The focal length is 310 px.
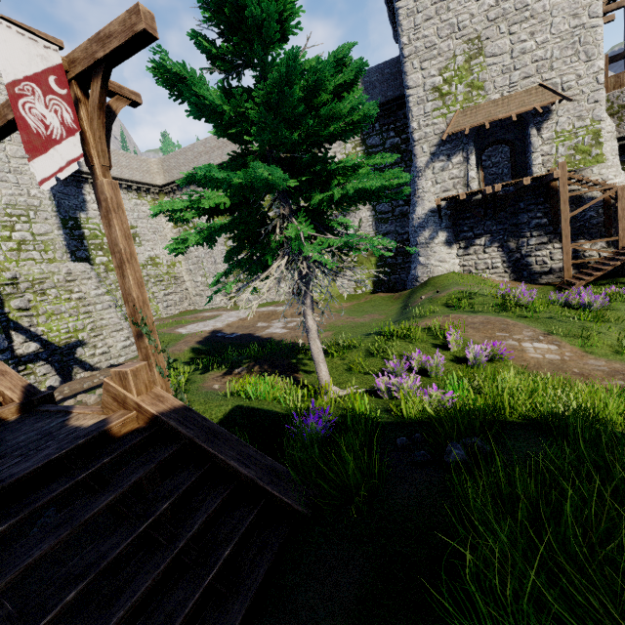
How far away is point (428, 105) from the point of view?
19625 mm

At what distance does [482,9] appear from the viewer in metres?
17.6

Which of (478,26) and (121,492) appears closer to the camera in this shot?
(121,492)

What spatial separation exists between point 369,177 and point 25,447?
6595 mm

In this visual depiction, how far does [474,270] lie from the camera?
20.4 metres

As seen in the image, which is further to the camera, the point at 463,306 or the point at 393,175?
the point at 463,306

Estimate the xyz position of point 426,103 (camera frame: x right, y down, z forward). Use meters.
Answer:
(7.14, -13.15, 19.62)

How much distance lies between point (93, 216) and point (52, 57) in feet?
87.1

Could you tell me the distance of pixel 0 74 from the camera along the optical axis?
14.7 metres

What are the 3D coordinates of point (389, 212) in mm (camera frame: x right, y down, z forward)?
(6052, -7903, 24672)

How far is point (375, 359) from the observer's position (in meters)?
9.44

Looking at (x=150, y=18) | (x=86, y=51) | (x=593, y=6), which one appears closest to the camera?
(x=150, y=18)

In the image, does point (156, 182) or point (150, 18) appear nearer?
point (150, 18)

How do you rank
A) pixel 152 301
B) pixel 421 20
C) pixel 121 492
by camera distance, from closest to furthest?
pixel 121 492 → pixel 421 20 → pixel 152 301

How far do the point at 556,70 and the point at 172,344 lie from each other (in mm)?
26309

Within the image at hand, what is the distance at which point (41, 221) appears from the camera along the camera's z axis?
51.3ft

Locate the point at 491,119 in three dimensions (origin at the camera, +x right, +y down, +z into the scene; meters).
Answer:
(10.26, -11.04, 17.89)

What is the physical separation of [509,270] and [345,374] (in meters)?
16.2

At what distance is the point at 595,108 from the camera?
16.8 m

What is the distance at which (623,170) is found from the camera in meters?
18.6

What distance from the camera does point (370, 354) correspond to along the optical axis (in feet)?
32.3

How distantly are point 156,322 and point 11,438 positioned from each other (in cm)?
2385

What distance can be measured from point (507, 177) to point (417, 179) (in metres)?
10.2
